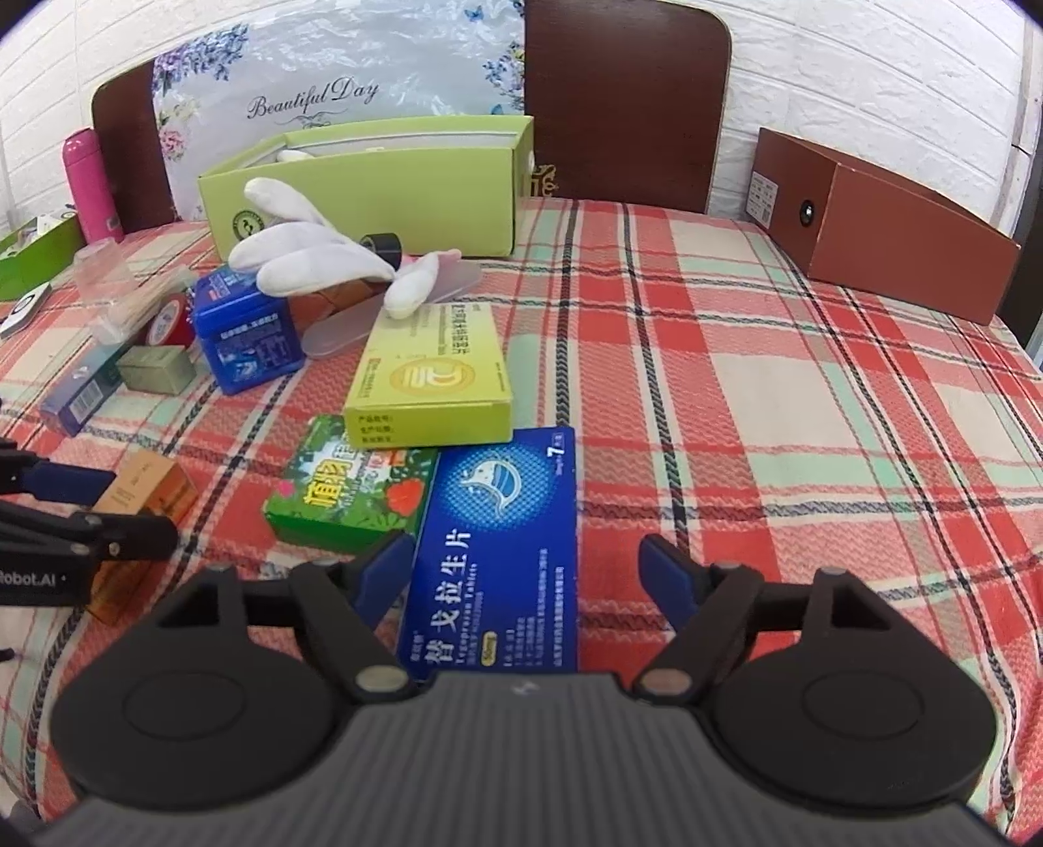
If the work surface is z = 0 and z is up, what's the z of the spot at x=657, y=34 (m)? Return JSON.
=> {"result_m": 0.197}
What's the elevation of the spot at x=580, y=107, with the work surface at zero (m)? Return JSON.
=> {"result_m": 0.102}
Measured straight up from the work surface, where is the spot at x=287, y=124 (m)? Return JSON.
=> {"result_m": 0.099}
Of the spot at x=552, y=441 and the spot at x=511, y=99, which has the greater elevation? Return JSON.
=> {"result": "spot at x=511, y=99"}
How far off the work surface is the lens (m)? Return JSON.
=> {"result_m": 0.162}
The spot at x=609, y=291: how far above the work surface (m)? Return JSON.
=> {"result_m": 0.000}
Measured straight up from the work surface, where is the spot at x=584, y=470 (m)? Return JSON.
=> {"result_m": 0.000}
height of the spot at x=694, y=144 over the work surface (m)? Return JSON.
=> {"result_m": 0.078}
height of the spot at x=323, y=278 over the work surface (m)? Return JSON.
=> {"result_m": 0.052}
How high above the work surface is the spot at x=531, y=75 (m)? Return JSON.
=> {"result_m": 0.135}
